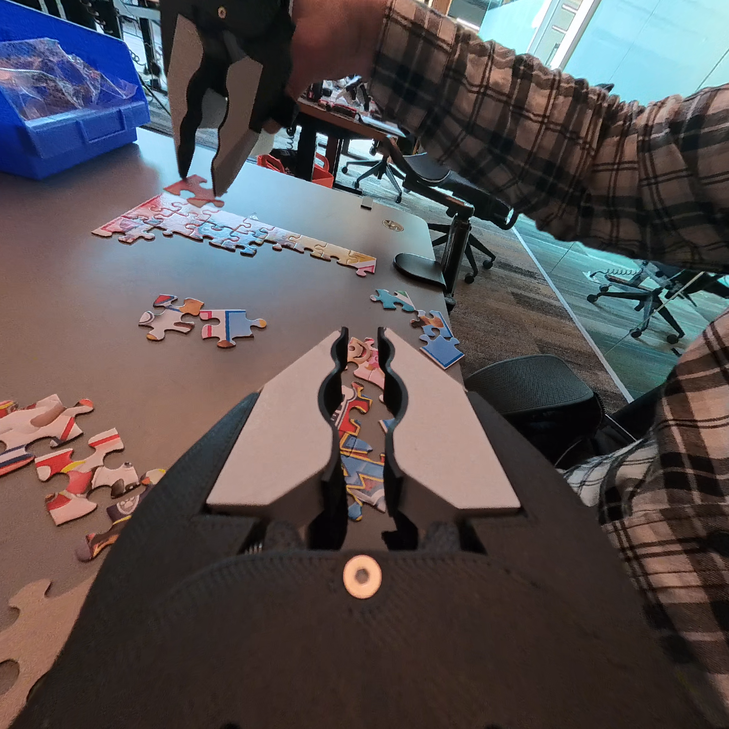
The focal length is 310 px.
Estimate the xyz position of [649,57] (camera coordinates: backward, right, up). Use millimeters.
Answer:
(-2007, 1872, 2014)

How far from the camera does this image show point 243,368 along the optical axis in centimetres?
22.5

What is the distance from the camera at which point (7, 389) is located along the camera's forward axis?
6.72 inches

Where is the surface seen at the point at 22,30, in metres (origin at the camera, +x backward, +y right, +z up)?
(-0.365, -0.408, 0.398)

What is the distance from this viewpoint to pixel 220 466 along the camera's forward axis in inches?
2.81

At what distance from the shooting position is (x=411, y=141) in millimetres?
1086

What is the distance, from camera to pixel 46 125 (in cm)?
28.5

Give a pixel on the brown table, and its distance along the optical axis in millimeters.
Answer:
(118,374), 194 millimeters

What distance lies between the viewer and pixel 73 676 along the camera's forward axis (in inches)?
1.67

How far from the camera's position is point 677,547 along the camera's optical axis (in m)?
0.188

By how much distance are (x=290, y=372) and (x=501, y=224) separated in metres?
1.549

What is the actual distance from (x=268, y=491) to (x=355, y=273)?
31.9 centimetres

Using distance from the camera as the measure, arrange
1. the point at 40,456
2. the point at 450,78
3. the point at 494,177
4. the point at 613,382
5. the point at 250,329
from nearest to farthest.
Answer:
1. the point at 40,456
2. the point at 250,329
3. the point at 450,78
4. the point at 494,177
5. the point at 613,382

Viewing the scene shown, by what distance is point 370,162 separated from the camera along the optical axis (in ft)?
9.451

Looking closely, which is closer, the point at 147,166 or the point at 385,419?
the point at 385,419

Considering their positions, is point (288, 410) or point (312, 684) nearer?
point (312, 684)

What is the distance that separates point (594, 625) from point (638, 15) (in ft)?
12.553

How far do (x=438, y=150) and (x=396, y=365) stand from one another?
12.90 inches

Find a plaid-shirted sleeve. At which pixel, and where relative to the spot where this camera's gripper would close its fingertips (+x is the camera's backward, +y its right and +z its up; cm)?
(552, 150), offset (-15.5, 18.9, 20.0)
